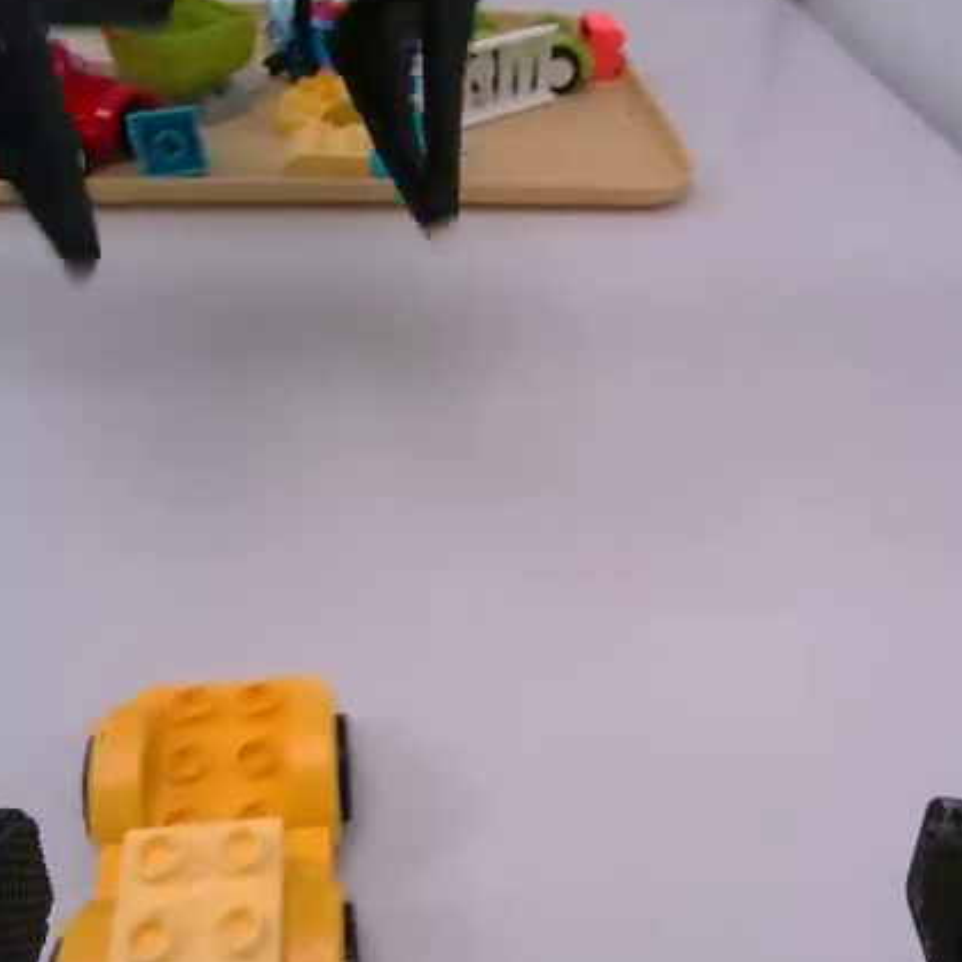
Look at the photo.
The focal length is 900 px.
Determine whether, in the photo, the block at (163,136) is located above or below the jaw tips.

above

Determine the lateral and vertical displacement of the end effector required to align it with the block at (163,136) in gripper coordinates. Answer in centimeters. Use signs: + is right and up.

[-15.2, 5.4]

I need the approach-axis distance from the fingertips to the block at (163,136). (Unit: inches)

15.9

